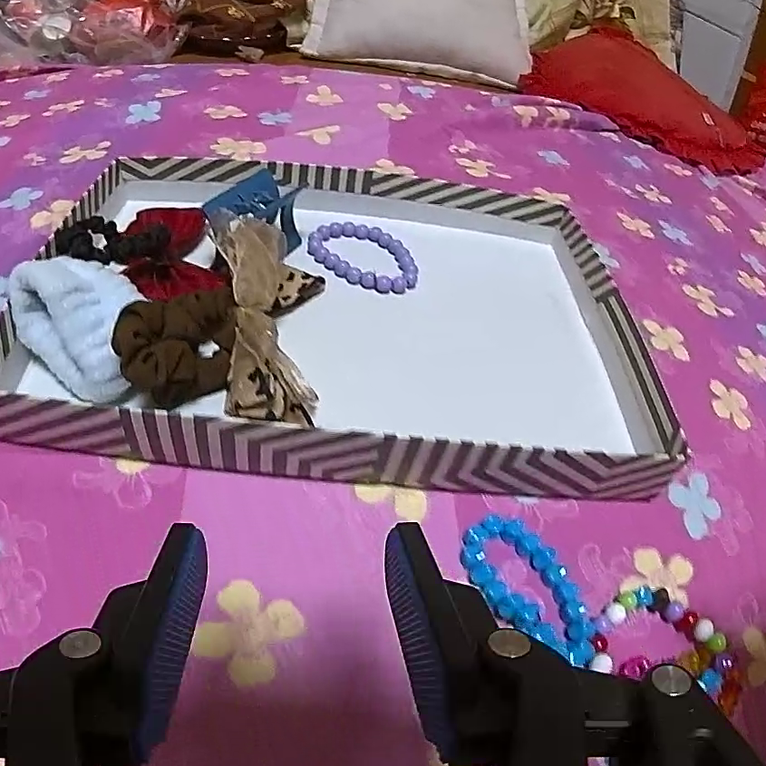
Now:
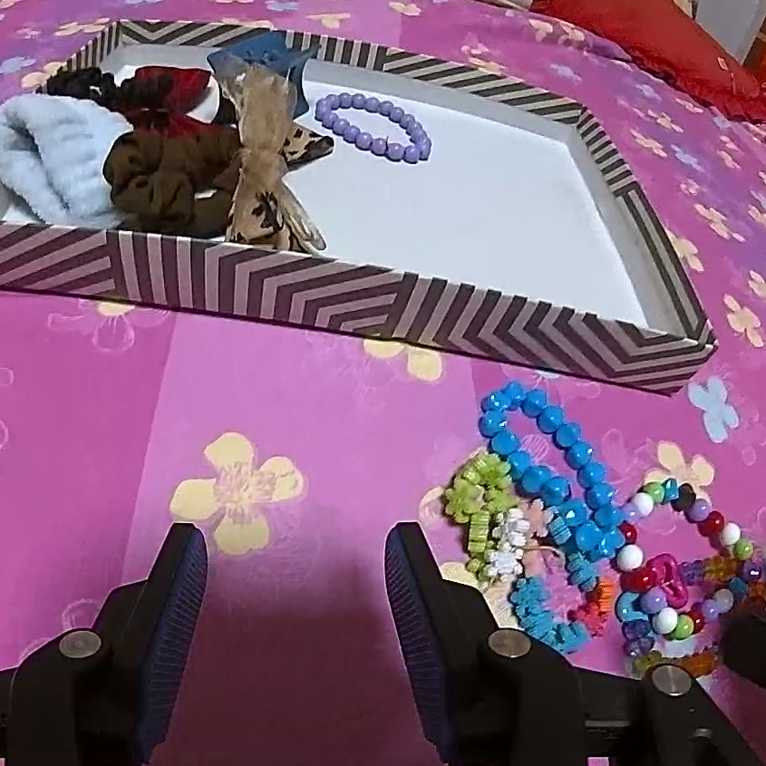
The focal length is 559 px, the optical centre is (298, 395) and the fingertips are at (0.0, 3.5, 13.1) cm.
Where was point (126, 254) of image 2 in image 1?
[138, 426]
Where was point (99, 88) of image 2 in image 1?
[103, 236]
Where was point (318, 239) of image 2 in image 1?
[311, 396]
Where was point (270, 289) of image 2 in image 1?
[267, 452]
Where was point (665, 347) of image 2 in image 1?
[637, 465]
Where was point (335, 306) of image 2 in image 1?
[327, 462]
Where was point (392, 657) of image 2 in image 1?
[390, 741]
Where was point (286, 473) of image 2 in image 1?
[287, 614]
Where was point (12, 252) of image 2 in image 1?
[36, 420]
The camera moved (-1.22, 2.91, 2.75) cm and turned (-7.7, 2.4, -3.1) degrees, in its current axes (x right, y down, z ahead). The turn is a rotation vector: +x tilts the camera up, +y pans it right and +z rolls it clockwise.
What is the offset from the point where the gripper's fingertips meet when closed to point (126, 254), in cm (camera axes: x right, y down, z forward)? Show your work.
Same point in image 1: (138, 426)
Lens distortion: too large to triangulate
Depth ≈ 18.5 cm
Right of the camera ≈ -6.0 cm
Down from the camera ≈ -4.9 cm
From the fingertips = (right, down, depth) - fingertips = (-6.0, -4.9, 18.5) - (0.0, 3.5, 13.1) = (-6.0, -8.4, 5.4) cm
Between the fingers? no
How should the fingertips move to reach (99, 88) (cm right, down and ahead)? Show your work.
Same point in image 1: (103, 236)
Lens distortion: too large to triangulate
Depth ≈ 25.8 cm
Right of the camera ≈ -10.9 cm
Down from the camera ≈ -16.8 cm
From the fingertips = (right, down, depth) - fingertips = (-10.9, -16.8, 25.8) - (0.0, 3.5, 13.1) = (-10.9, -20.3, 12.7) cm
Between the fingers? no
